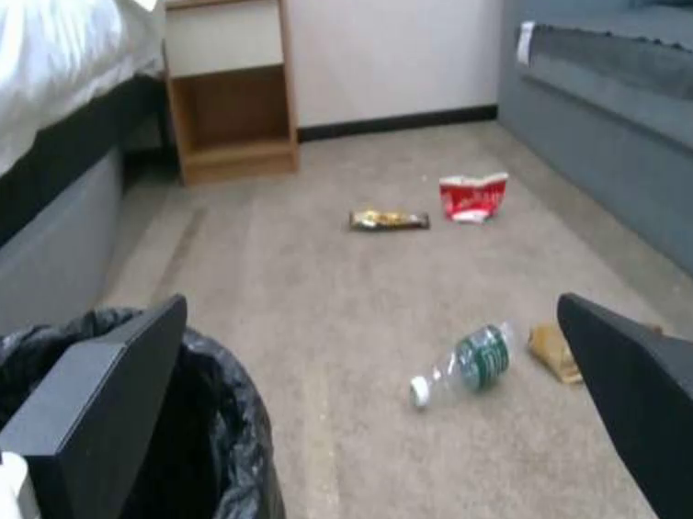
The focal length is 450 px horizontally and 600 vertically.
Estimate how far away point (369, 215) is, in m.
1.177
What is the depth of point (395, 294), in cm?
91.5
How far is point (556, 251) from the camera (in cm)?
99.2
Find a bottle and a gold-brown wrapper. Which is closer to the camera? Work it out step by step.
Bottle: at (481, 356), depth ≈ 65.5 cm
Gold-brown wrapper: at (370, 220), depth ≈ 115.6 cm
Comparison: 65.5 < 115.6
Closer: bottle
